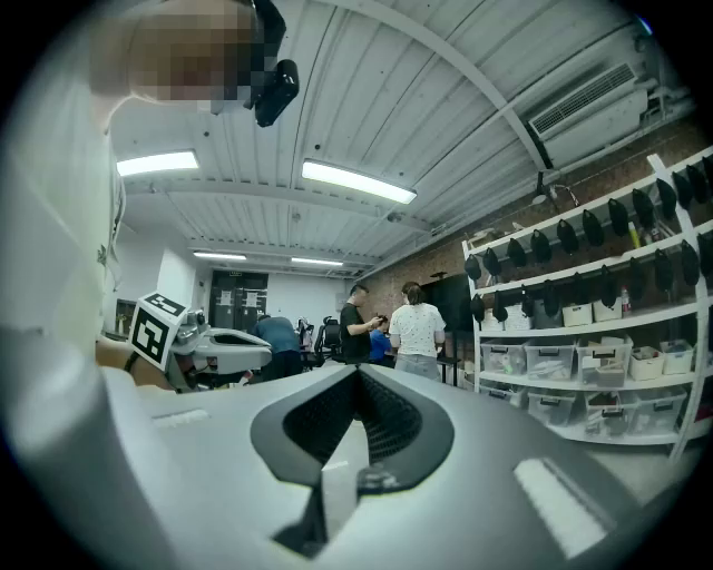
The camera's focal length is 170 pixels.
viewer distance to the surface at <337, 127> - 1.18 m
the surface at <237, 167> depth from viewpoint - 1.45 m
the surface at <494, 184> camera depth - 1.71 m
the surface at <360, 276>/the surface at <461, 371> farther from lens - the surface at <360, 276>
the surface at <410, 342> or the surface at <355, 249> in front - the surface at <410, 342>
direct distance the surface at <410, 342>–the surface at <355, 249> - 3.11 m
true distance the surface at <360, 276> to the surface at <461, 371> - 3.67 m
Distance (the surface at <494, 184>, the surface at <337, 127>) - 2.07 m
